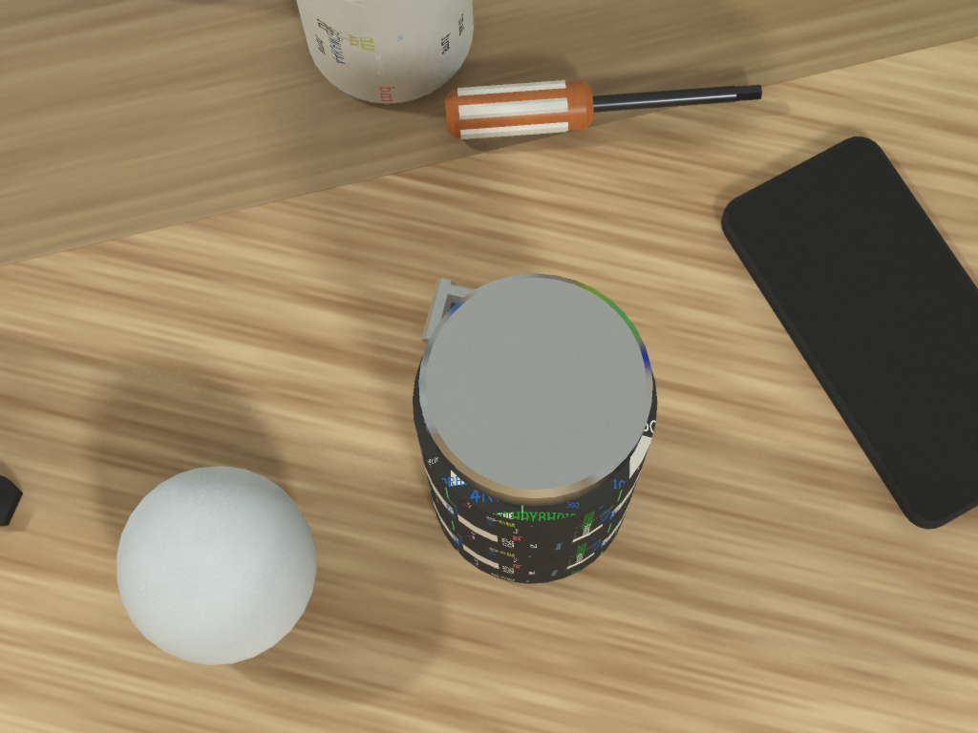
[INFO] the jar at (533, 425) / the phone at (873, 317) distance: 7.8 inches
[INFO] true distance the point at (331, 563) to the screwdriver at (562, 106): 7.5 inches
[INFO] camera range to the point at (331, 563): 22.2 inches
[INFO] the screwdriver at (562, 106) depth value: 23.3 inches
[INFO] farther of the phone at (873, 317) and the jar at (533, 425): The phone
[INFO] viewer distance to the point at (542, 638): 21.9 inches
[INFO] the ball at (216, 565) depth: 19.6 inches
